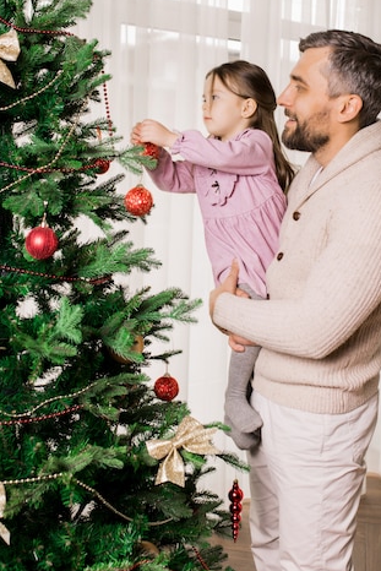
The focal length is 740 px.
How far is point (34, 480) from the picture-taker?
1251mm

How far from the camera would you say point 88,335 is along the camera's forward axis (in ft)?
4.44

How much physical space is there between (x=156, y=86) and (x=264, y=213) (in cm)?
120

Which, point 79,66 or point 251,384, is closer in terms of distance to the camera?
point 79,66

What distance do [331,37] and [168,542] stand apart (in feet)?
3.76

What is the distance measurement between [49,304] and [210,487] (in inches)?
75.4

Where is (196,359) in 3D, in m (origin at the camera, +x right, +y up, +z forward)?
(0.03, -0.31, 3.10)

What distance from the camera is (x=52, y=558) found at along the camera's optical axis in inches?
50.9

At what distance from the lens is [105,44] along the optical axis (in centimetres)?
275

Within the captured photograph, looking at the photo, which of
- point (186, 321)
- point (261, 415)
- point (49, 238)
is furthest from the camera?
point (261, 415)

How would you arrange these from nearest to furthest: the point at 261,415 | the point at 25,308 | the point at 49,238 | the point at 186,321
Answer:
the point at 49,238 < the point at 186,321 < the point at 261,415 < the point at 25,308

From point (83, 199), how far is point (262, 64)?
1978 mm

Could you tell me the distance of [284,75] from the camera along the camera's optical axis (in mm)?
3117

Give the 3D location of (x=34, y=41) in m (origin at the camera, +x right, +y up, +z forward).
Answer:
(-0.29, 0.46, 1.36)

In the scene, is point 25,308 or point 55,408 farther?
point 25,308

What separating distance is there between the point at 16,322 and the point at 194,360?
1.85m

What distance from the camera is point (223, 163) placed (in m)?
1.80

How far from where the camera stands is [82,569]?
1.31m

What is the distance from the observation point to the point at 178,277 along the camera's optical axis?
3.02 metres

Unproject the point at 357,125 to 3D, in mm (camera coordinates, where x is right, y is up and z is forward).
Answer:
(377, 362, 1652)

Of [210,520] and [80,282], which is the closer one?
[80,282]

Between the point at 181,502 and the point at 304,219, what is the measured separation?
665 millimetres

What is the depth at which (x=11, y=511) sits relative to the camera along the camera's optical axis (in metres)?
1.20
